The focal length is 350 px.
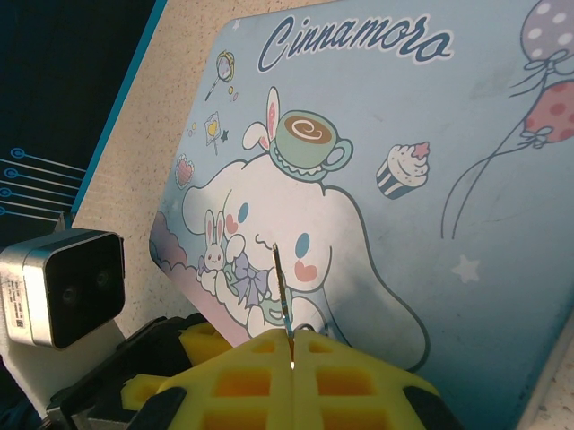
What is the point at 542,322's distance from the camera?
2.65 inches

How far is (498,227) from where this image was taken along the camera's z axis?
0.245 feet

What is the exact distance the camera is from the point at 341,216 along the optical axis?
0.10 meters

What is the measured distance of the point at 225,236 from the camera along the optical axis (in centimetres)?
14.3

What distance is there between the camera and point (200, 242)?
0.508ft

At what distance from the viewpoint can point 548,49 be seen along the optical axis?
0.08 m

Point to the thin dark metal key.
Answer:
(280, 287)

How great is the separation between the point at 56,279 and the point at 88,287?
0.66 inches

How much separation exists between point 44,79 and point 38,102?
3.7 centimetres

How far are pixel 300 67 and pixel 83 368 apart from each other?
16.1 cm

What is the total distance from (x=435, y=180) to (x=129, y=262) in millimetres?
368

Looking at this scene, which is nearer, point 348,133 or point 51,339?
point 348,133

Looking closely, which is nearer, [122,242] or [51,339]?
[51,339]

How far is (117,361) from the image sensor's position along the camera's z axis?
0.532 feet

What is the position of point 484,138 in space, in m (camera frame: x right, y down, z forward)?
(0.045, -0.019, 0.080)

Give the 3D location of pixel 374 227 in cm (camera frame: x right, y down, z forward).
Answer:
(2.3, 0.3, 9.4)

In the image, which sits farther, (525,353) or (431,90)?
(431,90)

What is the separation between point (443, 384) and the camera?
0.08 metres
